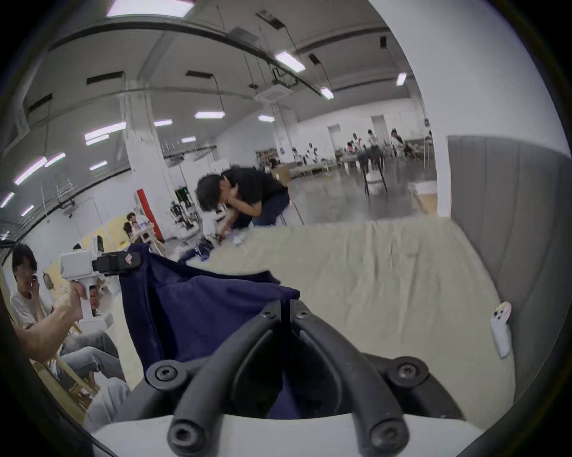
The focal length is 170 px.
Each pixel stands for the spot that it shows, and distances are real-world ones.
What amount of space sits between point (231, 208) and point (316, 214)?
1577mm

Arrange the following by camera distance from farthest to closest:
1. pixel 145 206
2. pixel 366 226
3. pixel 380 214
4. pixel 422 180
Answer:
pixel 145 206 → pixel 422 180 → pixel 380 214 → pixel 366 226

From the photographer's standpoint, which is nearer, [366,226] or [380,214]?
[366,226]

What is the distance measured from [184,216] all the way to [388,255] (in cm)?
418.6

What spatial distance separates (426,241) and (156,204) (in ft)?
16.995

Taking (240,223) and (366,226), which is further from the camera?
(240,223)

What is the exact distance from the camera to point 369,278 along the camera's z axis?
472 mm

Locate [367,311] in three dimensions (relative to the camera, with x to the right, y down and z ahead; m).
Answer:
(0.209, 0.211, 0.369)

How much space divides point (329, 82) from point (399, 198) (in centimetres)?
714.3

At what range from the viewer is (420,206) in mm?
1715

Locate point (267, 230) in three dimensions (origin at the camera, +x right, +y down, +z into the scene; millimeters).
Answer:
(-125, 7, 1130)

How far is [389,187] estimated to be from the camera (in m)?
2.856

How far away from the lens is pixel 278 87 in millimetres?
4089

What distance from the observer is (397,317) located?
1.038 feet

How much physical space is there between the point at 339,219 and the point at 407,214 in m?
0.907

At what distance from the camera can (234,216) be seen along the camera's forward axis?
1.396 m

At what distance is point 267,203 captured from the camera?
1.323 meters

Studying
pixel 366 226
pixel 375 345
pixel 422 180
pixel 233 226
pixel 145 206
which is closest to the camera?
pixel 375 345

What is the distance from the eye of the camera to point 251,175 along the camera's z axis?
3.998 ft

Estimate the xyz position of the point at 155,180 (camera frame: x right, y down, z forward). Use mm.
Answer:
(-3540, -1313, 3602)

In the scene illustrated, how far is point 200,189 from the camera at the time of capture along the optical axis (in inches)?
40.88

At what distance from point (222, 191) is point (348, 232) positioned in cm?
84.8

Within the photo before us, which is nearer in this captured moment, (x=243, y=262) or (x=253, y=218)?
(x=243, y=262)
